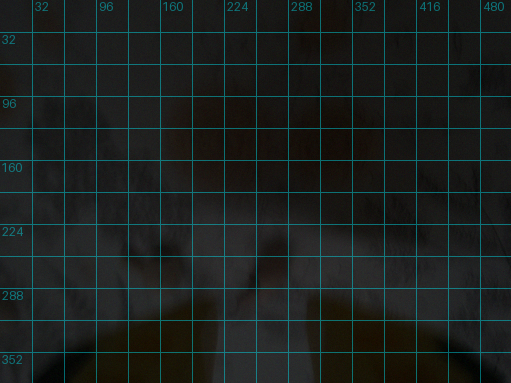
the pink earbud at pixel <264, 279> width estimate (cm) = 1.3
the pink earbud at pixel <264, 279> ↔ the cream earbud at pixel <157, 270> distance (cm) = 4.4
